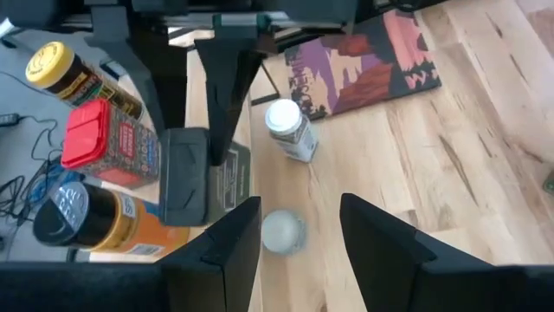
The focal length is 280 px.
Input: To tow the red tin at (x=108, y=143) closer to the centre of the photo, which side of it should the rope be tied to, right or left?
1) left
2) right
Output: 2
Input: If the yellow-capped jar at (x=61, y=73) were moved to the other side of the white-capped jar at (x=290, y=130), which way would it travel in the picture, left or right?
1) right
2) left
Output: 1
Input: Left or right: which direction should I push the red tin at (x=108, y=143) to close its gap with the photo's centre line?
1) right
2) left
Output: 1
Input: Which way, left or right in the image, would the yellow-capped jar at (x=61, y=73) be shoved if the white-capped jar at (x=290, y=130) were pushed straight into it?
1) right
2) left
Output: 2
